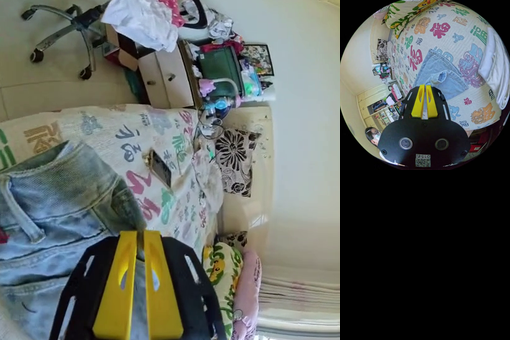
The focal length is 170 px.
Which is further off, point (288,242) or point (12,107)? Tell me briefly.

Seen from the camera, of point (288,242) and point (12,107) the further one is point (288,242).

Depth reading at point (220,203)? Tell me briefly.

Looking through the camera, point (220,203) is about 1.58 m away.

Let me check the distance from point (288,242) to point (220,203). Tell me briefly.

The distance separating point (288,242) and point (220,203) is roughly 1.30 m.

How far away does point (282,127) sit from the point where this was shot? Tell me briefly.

Point (282,127) lies at roughly 1.73 m from the camera.

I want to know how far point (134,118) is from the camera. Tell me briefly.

In camera coordinates, point (134,118) has a depth of 0.63 m.

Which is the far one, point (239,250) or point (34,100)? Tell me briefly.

From the camera's viewpoint, the farther of point (239,250) and point (34,100) is point (239,250).

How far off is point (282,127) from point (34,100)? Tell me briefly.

Between point (34,100) and point (282,127), the distance is 2.11 m.

